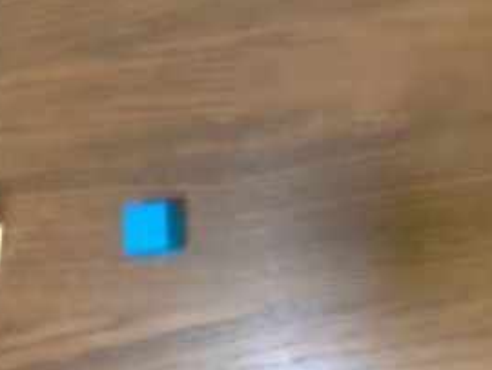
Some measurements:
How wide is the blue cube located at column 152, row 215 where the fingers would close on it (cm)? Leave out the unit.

3.5

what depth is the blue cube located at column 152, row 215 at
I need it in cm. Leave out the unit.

32.1

